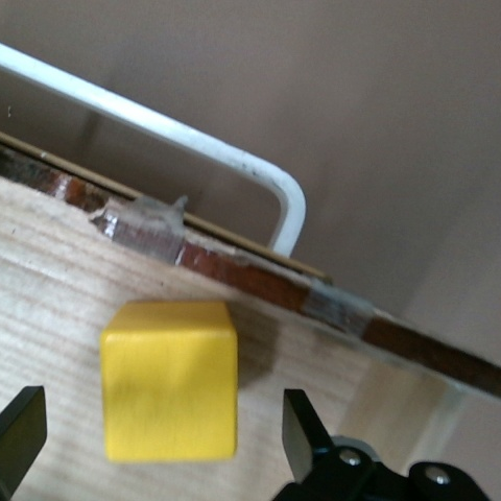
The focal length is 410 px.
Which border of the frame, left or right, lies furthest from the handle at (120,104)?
right
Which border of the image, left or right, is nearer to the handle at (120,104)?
left
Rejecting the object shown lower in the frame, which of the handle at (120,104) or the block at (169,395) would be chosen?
the handle
